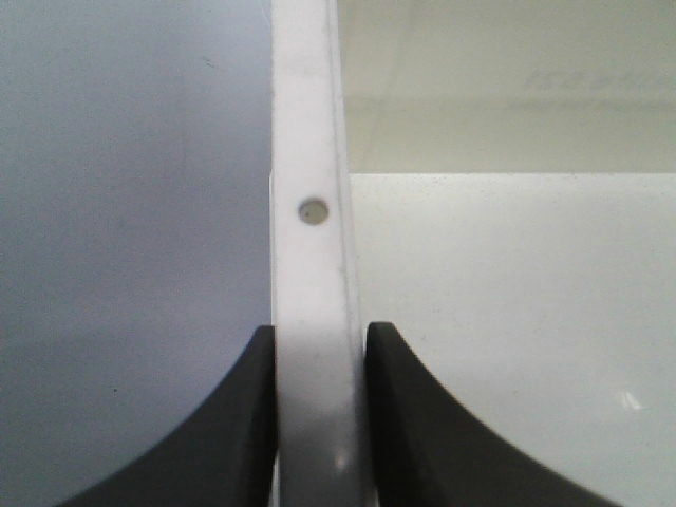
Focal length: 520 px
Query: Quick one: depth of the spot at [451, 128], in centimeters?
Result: 30.5 cm
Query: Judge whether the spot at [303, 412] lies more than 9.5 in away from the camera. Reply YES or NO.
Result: NO
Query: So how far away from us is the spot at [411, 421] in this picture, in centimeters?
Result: 8.0 cm
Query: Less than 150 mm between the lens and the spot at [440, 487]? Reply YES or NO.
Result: YES
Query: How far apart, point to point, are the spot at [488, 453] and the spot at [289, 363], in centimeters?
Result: 4.0 cm
